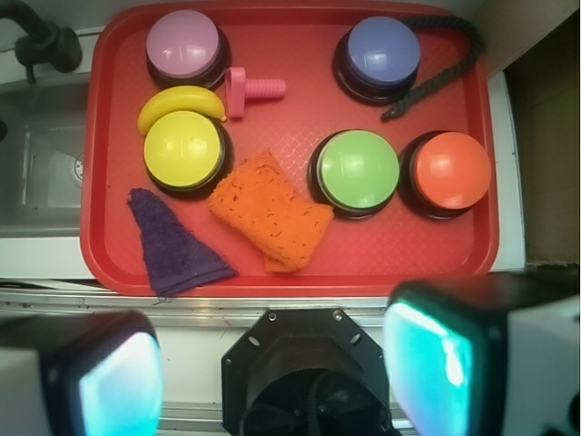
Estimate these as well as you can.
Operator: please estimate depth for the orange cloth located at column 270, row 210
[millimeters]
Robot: The orange cloth located at column 270, row 210 sits 263 millimeters from the camera.
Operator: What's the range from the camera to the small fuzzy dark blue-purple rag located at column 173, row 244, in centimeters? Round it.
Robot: The small fuzzy dark blue-purple rag located at column 173, row 244 sits 28 centimeters from the camera.
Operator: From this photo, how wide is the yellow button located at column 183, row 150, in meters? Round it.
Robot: A grasp on the yellow button located at column 183, row 150 requires a jaw opening of about 0.07 meters.
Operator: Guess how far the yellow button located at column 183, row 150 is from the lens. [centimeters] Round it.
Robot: The z-distance from the camera to the yellow button located at column 183, row 150 is 26 centimeters.
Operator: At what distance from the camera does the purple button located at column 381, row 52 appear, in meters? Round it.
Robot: The purple button located at column 381, row 52 sits 0.28 meters from the camera.
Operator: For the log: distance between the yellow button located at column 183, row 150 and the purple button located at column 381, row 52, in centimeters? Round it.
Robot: In the real scene, the yellow button located at column 183, row 150 and the purple button located at column 381, row 52 are separated by 21 centimeters, point to point.
